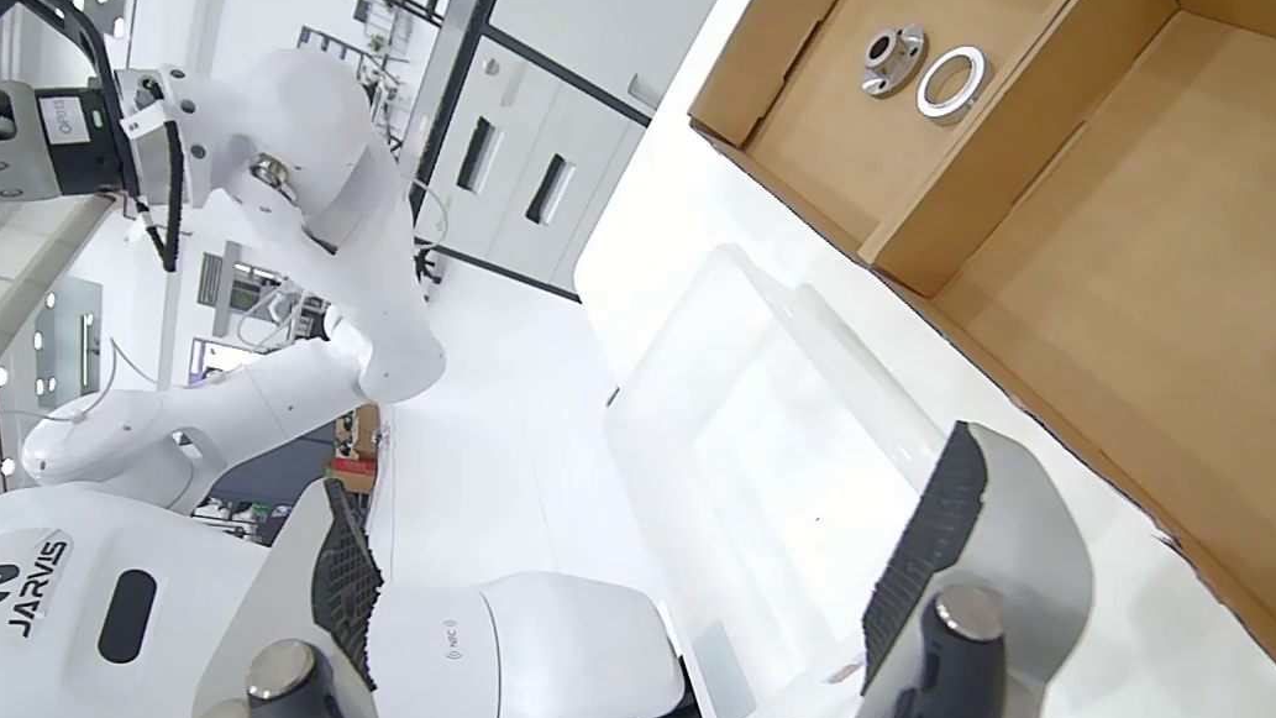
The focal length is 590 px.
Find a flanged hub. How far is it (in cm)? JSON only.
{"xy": [892, 61], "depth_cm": 44.0}
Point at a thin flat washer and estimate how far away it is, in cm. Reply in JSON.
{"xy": [951, 79], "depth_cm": 40.9}
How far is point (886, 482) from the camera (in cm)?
39.7
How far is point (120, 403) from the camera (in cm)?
53.0
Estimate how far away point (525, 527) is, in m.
2.946
